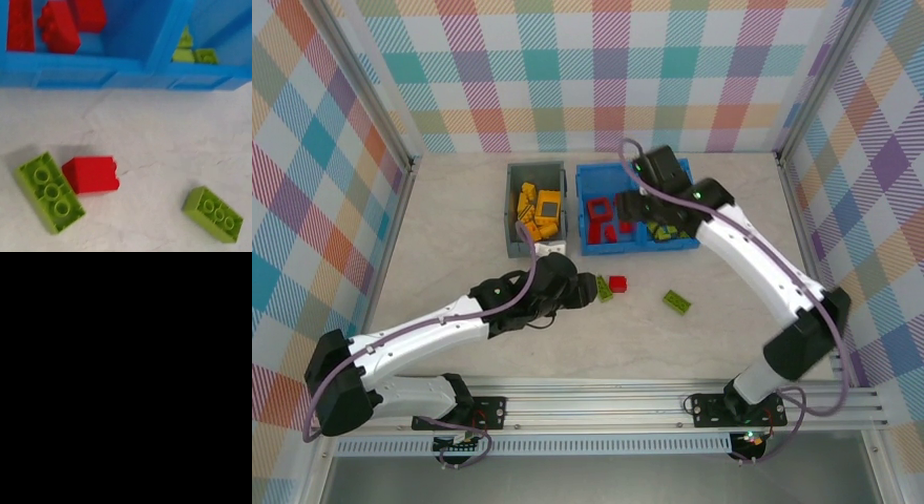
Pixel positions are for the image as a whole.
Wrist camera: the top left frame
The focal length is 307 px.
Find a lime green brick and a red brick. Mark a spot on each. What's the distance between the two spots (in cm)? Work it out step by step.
Lime green brick: at (49, 193), depth: about 26.0 cm
Red brick: at (90, 175), depth: about 26.3 cm
Gap in the image plane: about 3.8 cm
Depth gap = 26.3 - 26.0 = 0.3 cm
Total distance = sqrt(gap in the image plane^2 + depth gap^2) = sqrt(3.8^2 + 0.3^2) = 3.8 cm
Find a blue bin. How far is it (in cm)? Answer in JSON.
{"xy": [77, 78], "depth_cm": 27.5}
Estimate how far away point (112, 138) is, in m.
0.32
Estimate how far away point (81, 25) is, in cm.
31.7
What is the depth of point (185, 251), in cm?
32.3
